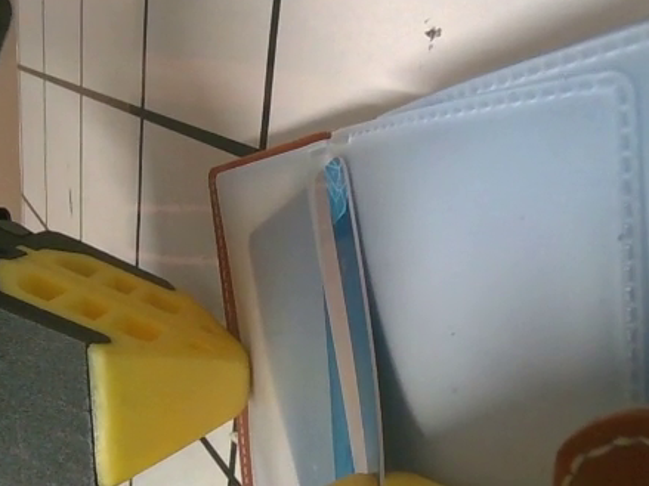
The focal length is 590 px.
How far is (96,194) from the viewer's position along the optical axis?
0.301m

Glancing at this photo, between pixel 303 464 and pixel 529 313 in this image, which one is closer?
pixel 529 313

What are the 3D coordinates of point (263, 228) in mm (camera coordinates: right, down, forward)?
(-14, -3, 139)

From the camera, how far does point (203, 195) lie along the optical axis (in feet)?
0.623

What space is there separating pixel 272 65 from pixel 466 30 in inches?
2.56

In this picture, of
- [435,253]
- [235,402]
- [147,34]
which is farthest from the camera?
[147,34]

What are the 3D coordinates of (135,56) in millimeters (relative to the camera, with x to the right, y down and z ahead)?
(-73, -72, 239)

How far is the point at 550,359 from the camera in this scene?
72mm

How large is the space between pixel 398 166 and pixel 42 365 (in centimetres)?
8.5

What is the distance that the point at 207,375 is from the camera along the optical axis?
0.457ft

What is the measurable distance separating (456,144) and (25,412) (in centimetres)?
10.5

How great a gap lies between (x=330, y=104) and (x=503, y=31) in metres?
0.047

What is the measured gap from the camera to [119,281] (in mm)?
160

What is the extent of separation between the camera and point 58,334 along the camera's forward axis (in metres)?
0.123

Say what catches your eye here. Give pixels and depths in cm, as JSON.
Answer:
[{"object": "credit card", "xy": [357, 328], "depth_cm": 10.5}]

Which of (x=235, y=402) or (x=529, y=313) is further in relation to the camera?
(x=235, y=402)

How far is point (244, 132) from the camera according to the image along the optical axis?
0.164 metres

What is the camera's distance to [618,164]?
0.064 m
